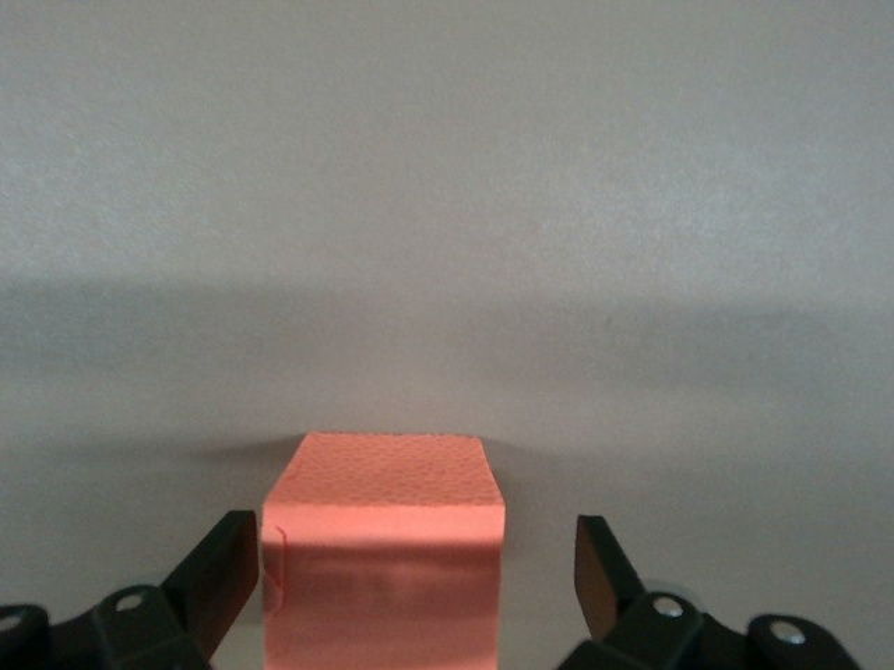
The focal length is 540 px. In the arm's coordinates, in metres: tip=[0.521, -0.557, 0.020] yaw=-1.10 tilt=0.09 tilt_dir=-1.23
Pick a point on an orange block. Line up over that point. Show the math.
Orange block: at (384, 546)
Where the gripper would land: (417, 545)
Error right in the picture ≈ -0.008 m
Error up in the picture ≈ 0.017 m
Picture right, in the arm's axes = (cos(yaw), sin(yaw)) = (cos(-1.10), sin(-1.10)) = (0.454, -0.891)
Picture up, in the arm's axes = (-sin(yaw), cos(yaw)) = (0.891, 0.454)
Move = error right · picture right + error up · picture up = -0.008 · (0.454, -0.891) + 0.017 · (0.891, 0.454) = (0.012, 0.015) m
Goal = tip + move = (0.521, -0.557) + (0.012, 0.015) = (0.533, -0.542) m
Length of the move = √(0.012² + 0.015²) = 0.019 m
Lined up to begin with (within 0.02 m)? 0.019 < 0.02, so yes
